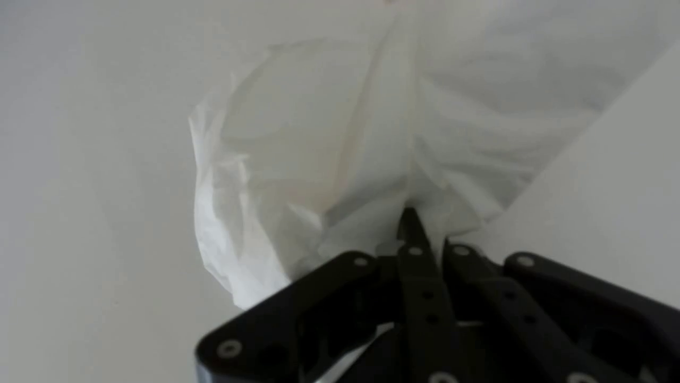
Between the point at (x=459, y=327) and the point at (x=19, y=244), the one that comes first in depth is the point at (x=459, y=327).
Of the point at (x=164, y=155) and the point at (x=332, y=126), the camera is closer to the point at (x=332, y=126).
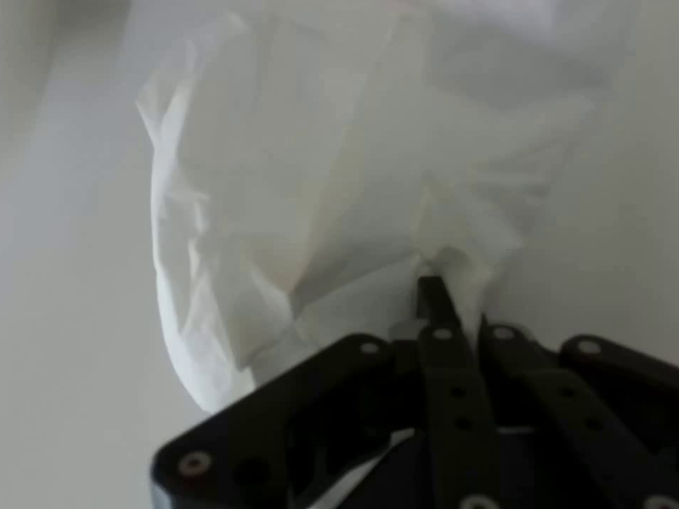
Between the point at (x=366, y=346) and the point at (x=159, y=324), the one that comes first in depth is the point at (x=366, y=346).
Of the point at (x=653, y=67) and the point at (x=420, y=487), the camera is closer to the point at (x=420, y=487).
